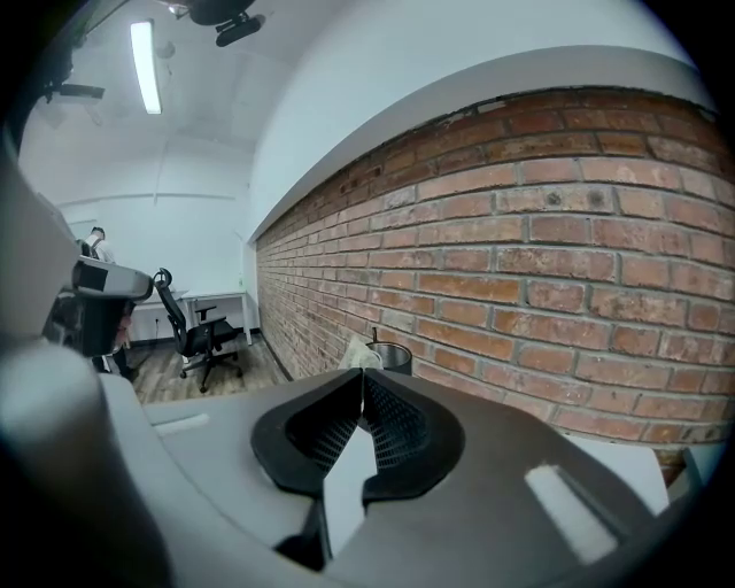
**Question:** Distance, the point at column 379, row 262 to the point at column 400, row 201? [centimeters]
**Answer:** 18.6 centimetres

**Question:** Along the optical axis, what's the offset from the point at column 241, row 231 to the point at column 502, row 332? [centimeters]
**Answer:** -192.0 centimetres

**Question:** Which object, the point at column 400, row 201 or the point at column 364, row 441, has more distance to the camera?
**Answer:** the point at column 400, row 201

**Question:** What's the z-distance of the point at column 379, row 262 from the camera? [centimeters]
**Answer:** 52.0 centimetres

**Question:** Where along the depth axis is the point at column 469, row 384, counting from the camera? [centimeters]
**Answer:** 33.2 centimetres

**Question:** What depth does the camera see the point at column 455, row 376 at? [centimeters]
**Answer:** 35.8 centimetres

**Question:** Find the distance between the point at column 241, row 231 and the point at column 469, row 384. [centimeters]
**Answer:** 301.3 centimetres

